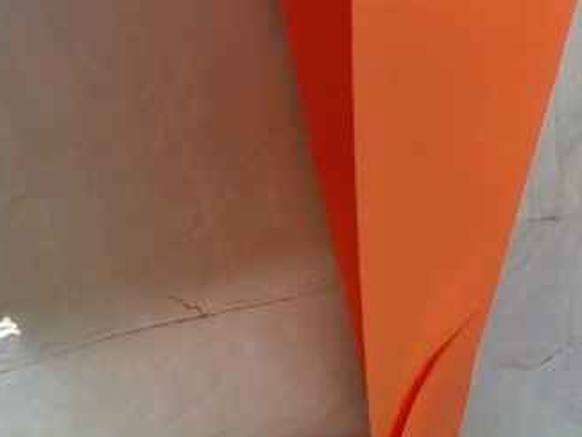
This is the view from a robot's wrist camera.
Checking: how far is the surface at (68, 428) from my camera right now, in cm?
11.1

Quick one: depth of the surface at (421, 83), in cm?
11.2

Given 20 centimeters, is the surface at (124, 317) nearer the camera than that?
Yes

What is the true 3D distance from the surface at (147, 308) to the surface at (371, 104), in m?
0.046

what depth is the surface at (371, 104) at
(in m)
0.107

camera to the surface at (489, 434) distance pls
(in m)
0.200

